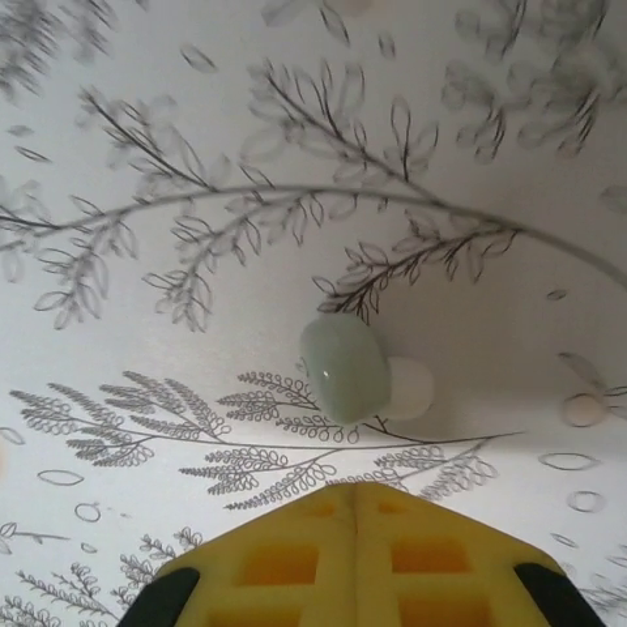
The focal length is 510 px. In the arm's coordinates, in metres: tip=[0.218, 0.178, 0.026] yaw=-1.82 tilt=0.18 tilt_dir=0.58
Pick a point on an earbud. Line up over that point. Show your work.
Earbud: at (361, 384)
Going straight down, the gripper lands at: (364, 451)
Error right in the image ≈ 0.001 m
Error up in the image ≈ 0.022 m
Image right, in the arm's axes = (cos(yaw), sin(yaw)) = (cos(-1.82), sin(-1.82)) = (-0.247, -0.969)
Image up, in the arm's axes = (-sin(yaw), cos(yaw)) = (0.969, -0.247)
Move = error right × image right + error up × image up = 0.001 × (-0.247, -0.969) + 0.022 × (0.969, -0.247) = (0.021, -0.006) m
Target = tip + move = (0.218, 0.178) + (0.021, -0.006) = (0.239, 0.172) m
Length of the move = √(0.021² + (-0.006)²) = 0.022 m
Lined up already (within 0.02 m)? 0.022 ≥ 0.02, so no
